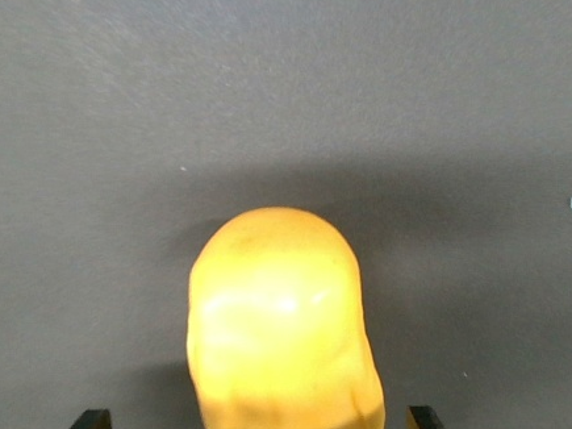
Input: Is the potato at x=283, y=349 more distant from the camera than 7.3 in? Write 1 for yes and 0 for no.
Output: 0
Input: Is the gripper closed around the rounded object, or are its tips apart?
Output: The gripper's tips are apart.
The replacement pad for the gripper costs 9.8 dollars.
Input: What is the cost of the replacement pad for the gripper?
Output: The replacement pad costs 9.8 dollars.
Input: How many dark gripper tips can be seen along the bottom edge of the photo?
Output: Two dark gripper tips can be seen.
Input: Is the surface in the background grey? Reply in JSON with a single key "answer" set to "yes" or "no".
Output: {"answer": "yes"}
